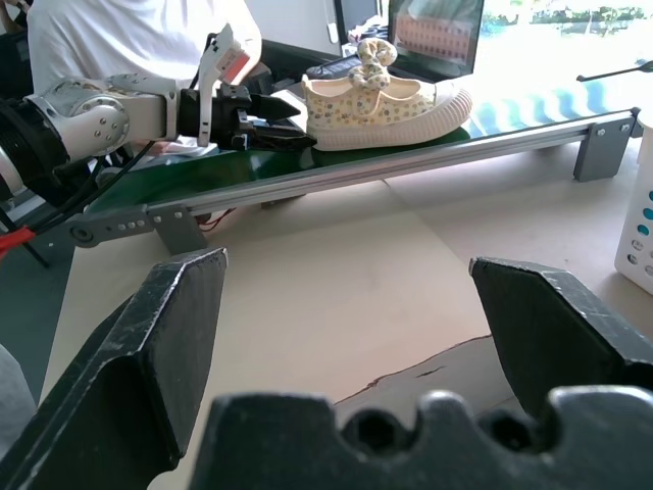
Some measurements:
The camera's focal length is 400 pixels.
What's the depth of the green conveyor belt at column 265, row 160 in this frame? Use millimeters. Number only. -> 427
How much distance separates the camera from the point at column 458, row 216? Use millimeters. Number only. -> 409
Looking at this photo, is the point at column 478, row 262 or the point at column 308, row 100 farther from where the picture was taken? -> point at column 308, row 100
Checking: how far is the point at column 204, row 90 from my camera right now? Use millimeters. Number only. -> 371
